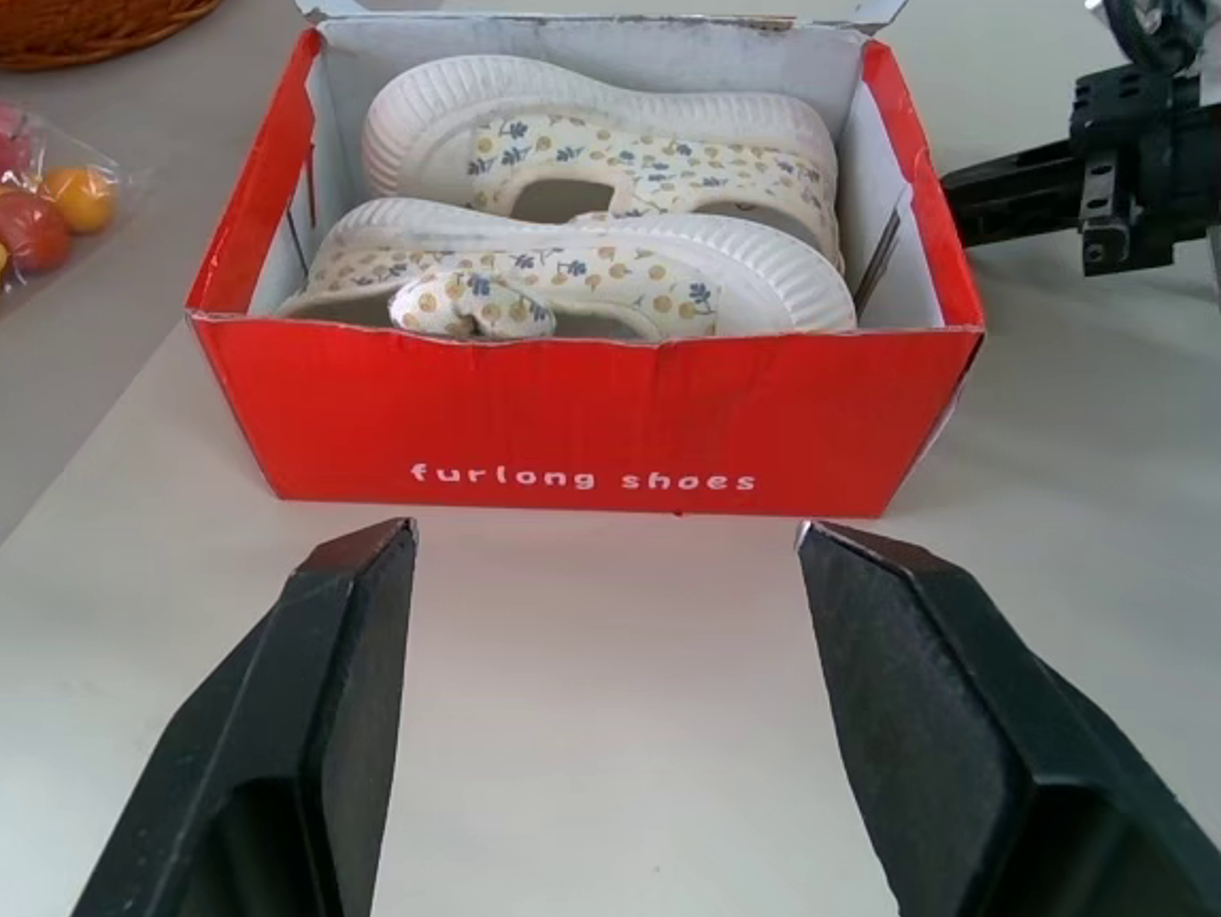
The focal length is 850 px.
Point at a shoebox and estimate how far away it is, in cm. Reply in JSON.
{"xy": [807, 422], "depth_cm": 22.4}
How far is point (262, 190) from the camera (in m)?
0.25
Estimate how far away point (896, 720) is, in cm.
7.7
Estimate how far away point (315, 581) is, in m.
0.08
